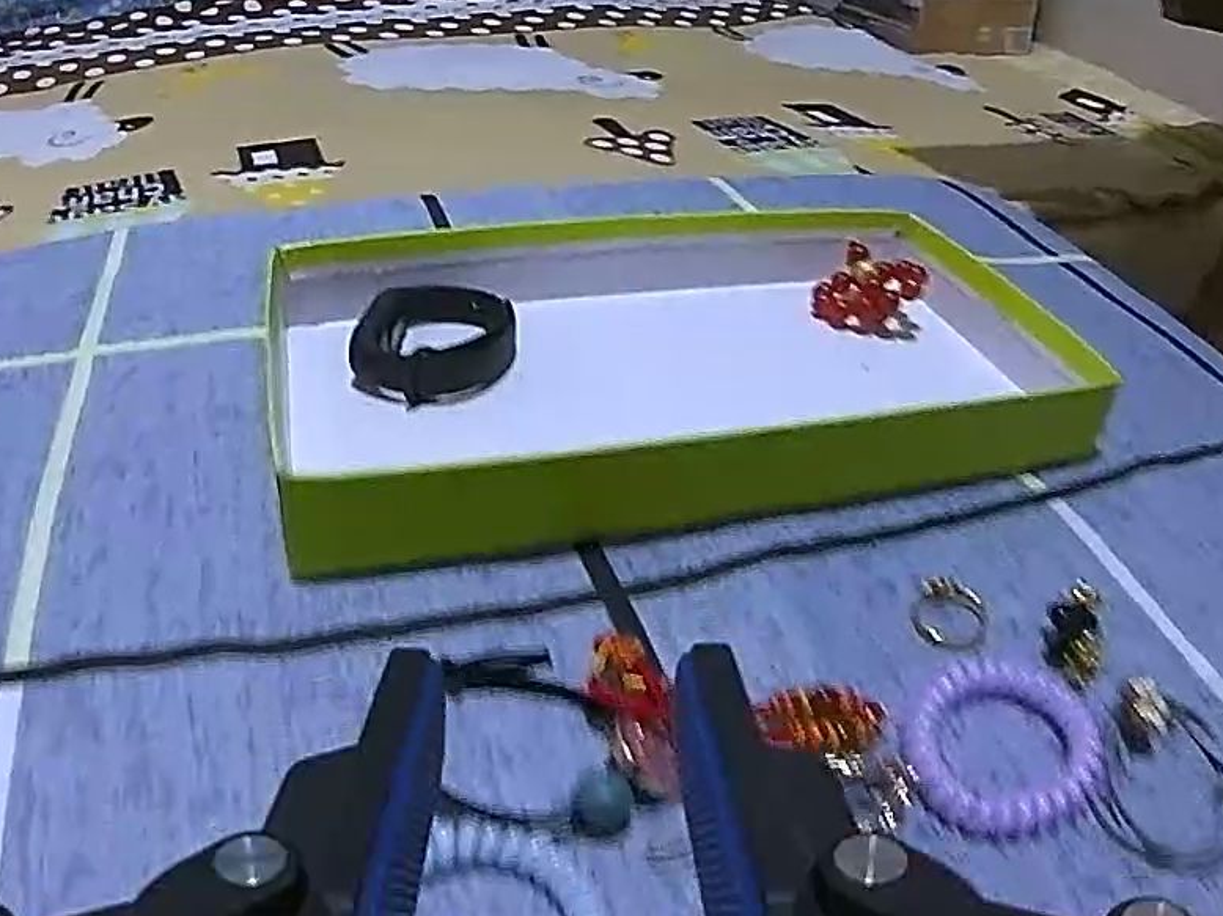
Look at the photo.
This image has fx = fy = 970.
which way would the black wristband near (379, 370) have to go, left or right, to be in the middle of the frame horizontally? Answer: Right
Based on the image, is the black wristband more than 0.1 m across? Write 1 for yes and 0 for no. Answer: 0
